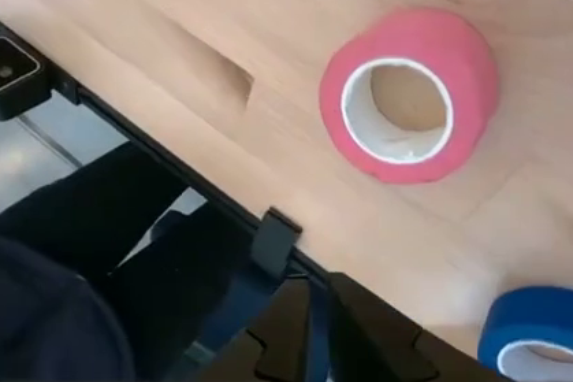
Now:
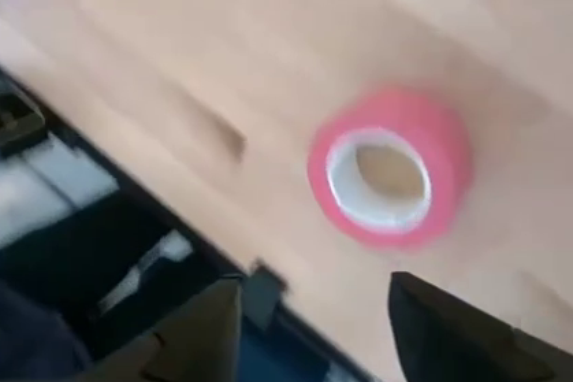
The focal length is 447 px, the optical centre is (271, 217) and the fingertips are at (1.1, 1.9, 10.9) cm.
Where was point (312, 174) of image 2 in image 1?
[325, 111]
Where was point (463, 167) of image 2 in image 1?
[488, 89]
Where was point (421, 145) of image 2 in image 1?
[443, 68]
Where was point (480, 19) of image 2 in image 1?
out of view
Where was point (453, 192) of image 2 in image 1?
[478, 117]
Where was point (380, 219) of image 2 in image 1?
[399, 154]
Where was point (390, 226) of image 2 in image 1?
[410, 160]
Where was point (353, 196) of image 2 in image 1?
[369, 131]
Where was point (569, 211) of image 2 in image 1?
out of view
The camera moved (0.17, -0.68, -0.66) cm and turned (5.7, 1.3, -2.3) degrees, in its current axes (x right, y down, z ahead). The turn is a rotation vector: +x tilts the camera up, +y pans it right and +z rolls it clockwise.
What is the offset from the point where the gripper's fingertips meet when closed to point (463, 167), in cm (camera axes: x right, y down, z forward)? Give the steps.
Same point in image 1: (488, 89)
Lens distortion: small
With the camera's turn undone = (488, 89) rotated by (-5.7, -1.3, 2.3) degrees = (475, 145)
Shift in y = 145 − 167 = -22 px
Pixels from centre = 145 − 217 = -72 px
Depth = (focal length × move down − pixels from centre × move ahead) ÷ shift = (447 × (-0.68) − (-72) × (-0.66)) ÷ (-22) = (-303.96 − 47.52) ÷ (-22) = -351.48 ÷ (-22) = 16.0 cm
Right of the camera = (x − centre x) × depth ÷ focal length = (463 − 271) × 16.0 ÷ 447 = 6.9 cm
Down from the camera = (y − centre y) × depth ÷ focal length = (167 − 217) × 16.0 ÷ 447 = -1.8 cm
Offset = (right, down, depth) − fingertips = (6.9, -1.8, 16.0) − (1.1, 1.9, 10.9) = (5.8, -3.7, 5.1) cm
Is that point where the fingertips would close? no
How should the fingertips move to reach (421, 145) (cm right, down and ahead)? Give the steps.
Same point in image 1: (443, 68)
Lens distortion: small
With the camera's turn undone = (443, 68) rotated by (-5.7, -1.3, 2.3) degrees = (432, 123)
Shift in y = 123 − 145 = -22 px
Pixels from centre = 123 − 217 = -94 px
Depth = (focal length × move down − pixels from centre × move ahead) ÷ shift = (447 × (-0.68) − (-94) × (-0.66)) ÷ (-22) = (-303.96 − 62.04) ÷ (-22) = -366 ÷ (-22) = 16.6 cm
Right of the camera = (x − centre x) × depth ÷ focal length = (421 − 271) × 16.6 ÷ 447 = 5.6 cm
Down from the camera = (y − centre y) × depth ÷ focal length = (145 − 217) × 16.6 ÷ 447 = -2.7 cm
Offset = (right, down, depth) − fingertips = (5.6, -2.7, 16.6) − (1.1, 1.9, 10.9) = (4.5, -4.6, 5.7) cm
Is that point where the fingertips would close? no
